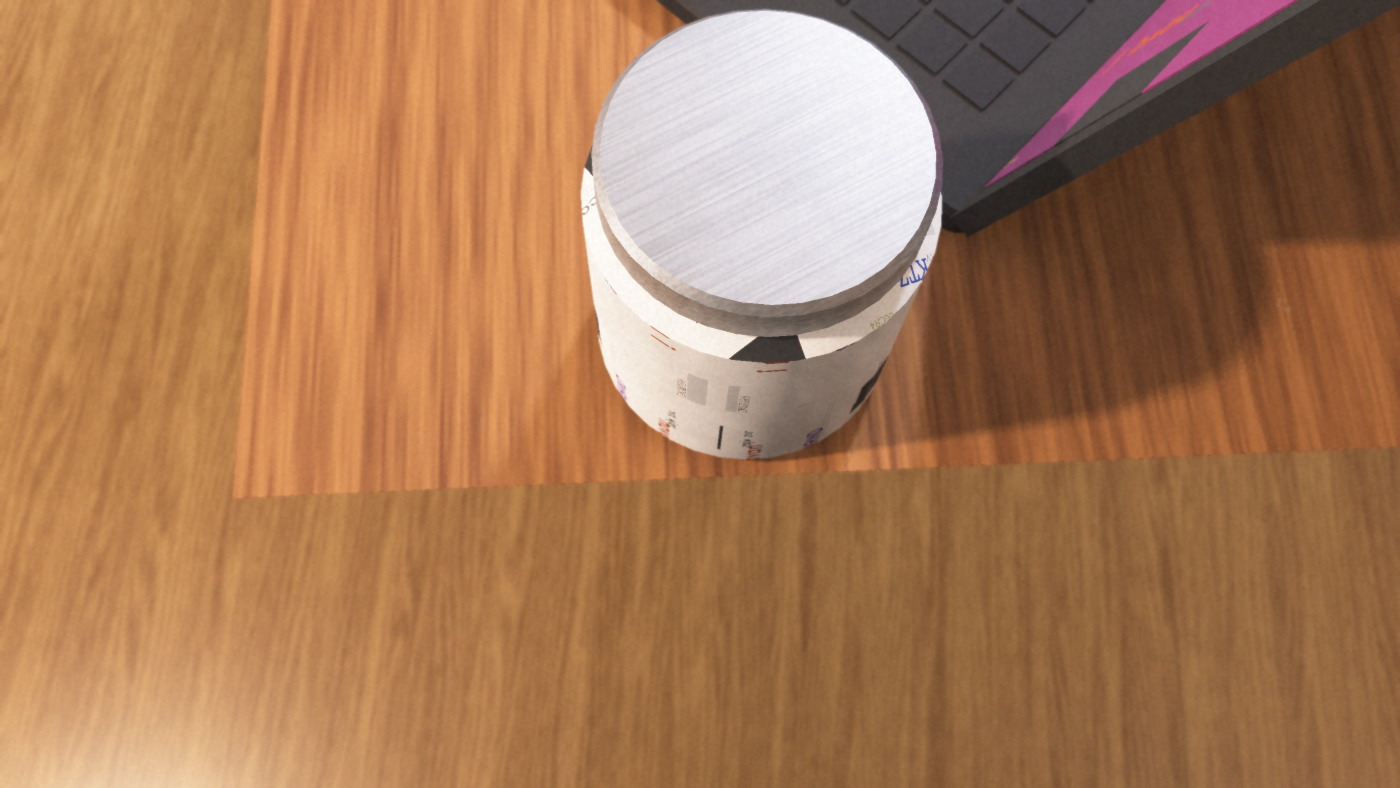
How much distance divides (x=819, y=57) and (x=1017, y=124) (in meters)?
0.122

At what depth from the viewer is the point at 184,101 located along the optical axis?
1.412 m

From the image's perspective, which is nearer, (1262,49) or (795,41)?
(1262,49)

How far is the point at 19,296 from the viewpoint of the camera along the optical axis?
1.324 metres

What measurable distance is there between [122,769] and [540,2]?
1.018 m

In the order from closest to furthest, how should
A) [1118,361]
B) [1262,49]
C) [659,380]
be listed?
[1262,49]
[659,380]
[1118,361]

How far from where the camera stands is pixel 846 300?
0.268 metres

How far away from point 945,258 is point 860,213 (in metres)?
0.116

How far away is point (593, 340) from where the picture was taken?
37.0cm

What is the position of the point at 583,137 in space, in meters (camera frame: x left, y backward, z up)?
(0.037, -0.394, 0.082)

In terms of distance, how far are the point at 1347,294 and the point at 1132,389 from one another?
0.077m

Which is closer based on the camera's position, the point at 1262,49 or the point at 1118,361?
the point at 1262,49

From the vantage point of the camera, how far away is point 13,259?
1339mm

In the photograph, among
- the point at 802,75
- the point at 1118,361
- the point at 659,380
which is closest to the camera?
the point at 802,75

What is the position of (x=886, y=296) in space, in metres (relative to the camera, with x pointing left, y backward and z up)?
(-0.043, -0.284, 0.022)

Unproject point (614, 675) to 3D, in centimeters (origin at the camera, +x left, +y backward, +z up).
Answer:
(8.3, -120.3, -27.4)

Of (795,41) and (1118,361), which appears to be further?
(1118,361)

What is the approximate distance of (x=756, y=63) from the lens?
28.6cm

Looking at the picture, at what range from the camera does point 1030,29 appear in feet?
1.301

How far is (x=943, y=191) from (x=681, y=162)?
0.128 m

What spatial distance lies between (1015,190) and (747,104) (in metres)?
0.097

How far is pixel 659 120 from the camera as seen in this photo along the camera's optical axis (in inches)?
11.02

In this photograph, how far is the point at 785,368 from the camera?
0.286 m
